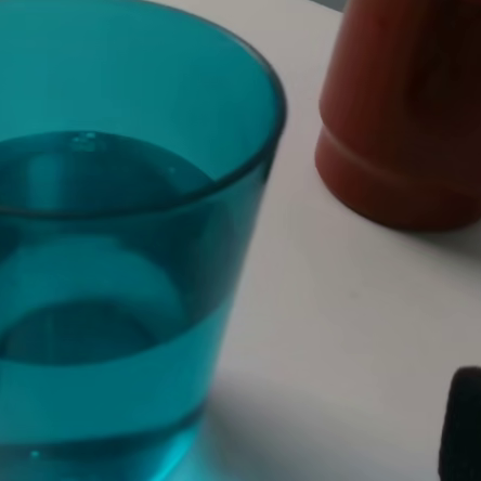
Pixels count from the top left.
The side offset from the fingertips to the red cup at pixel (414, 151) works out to 0.083 meters to the right.
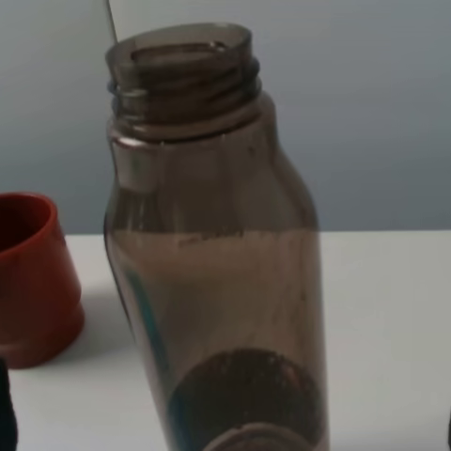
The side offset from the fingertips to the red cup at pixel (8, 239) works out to 0.121 meters to the left.
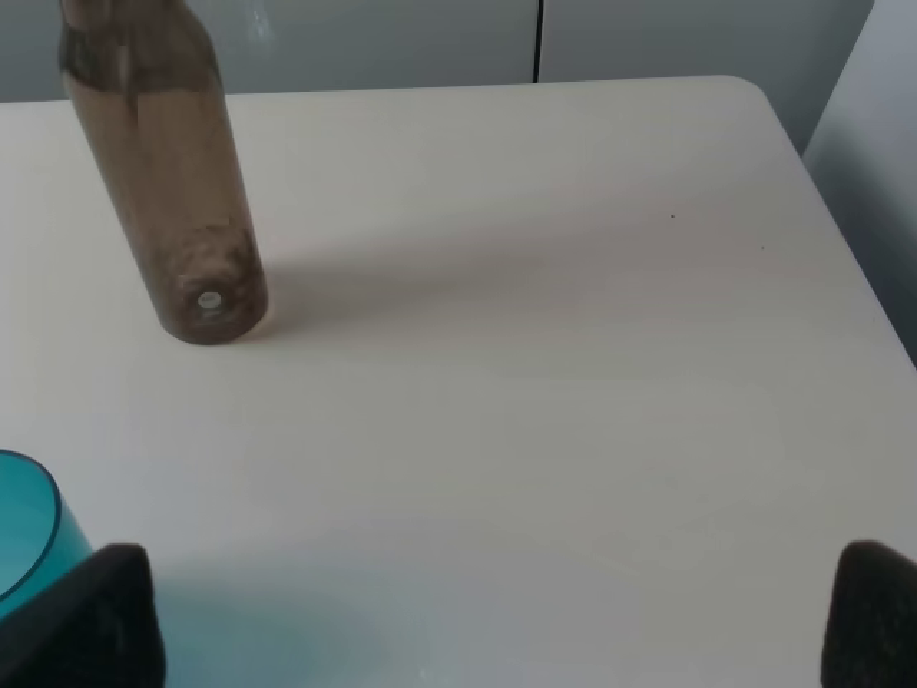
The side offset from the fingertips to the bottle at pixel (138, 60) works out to 0.121 meters to the left.
